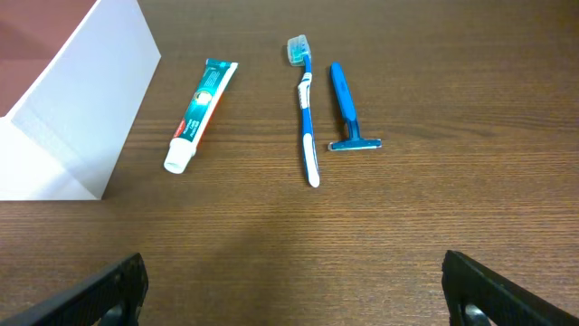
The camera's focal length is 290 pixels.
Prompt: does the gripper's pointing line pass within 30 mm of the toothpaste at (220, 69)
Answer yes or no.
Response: No

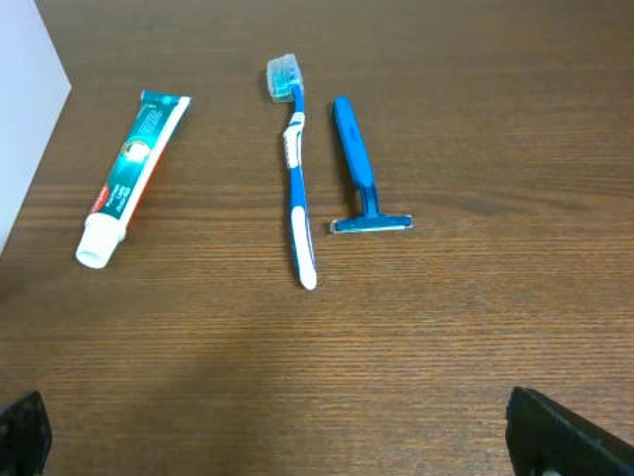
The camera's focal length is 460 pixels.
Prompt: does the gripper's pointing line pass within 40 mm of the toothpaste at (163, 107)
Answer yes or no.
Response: No

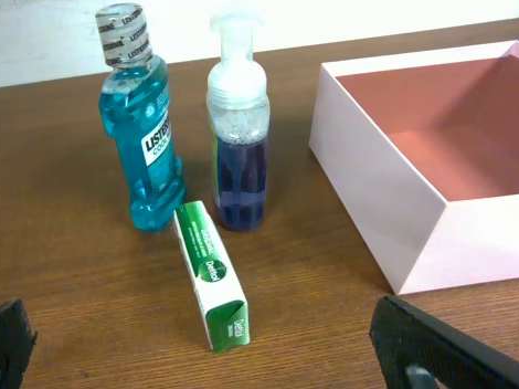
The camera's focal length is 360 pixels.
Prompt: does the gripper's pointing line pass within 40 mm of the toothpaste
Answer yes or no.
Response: No

